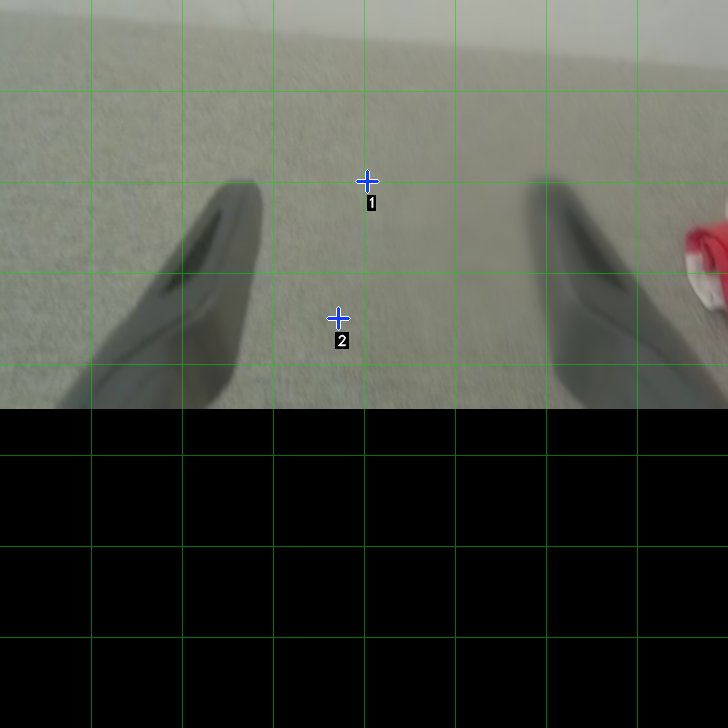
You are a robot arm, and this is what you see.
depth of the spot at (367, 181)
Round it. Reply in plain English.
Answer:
It's about 29 cm away.
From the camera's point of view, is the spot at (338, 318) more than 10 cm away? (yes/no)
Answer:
yes
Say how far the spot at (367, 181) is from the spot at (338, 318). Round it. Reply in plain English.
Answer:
I get 8 cm.
